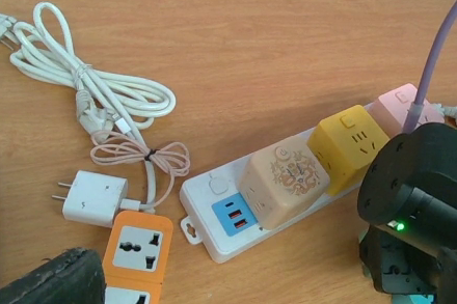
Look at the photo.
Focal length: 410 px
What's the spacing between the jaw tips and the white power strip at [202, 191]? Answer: 0.285 m, roughly.
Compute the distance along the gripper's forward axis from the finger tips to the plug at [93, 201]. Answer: That'd be 0.207 m.
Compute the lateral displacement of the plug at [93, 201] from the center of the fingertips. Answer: Roughly 0.148 m left for the plug at [93, 201].
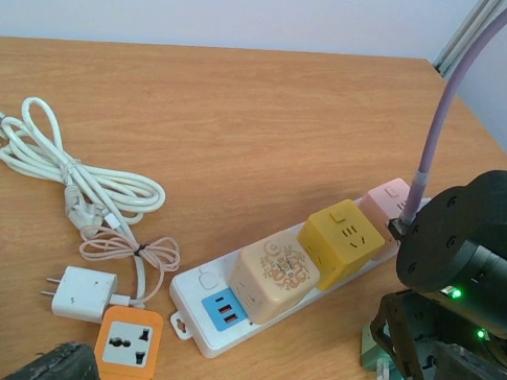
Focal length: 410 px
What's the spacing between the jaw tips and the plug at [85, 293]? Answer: 0.290 m, roughly.
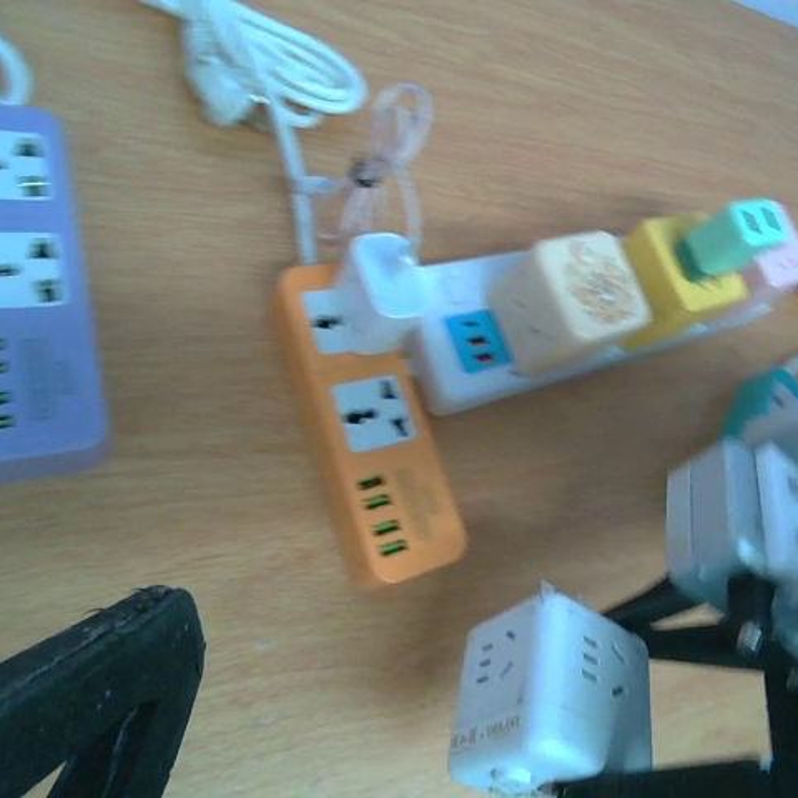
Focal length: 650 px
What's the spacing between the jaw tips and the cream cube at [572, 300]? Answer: 0.236 m, roughly.
